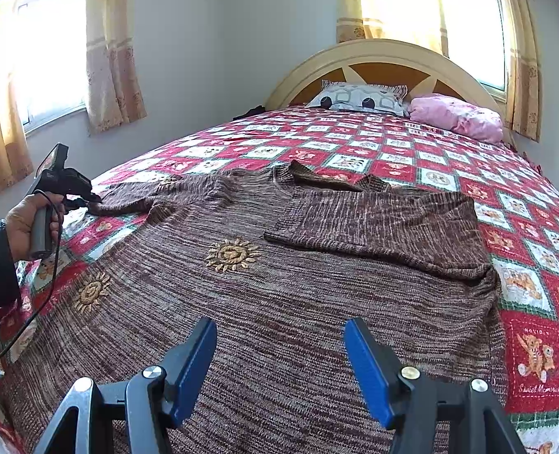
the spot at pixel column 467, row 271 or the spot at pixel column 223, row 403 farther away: the spot at pixel column 467, row 271
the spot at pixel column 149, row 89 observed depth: 1.44 metres
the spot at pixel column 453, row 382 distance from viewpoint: 0.11 metres
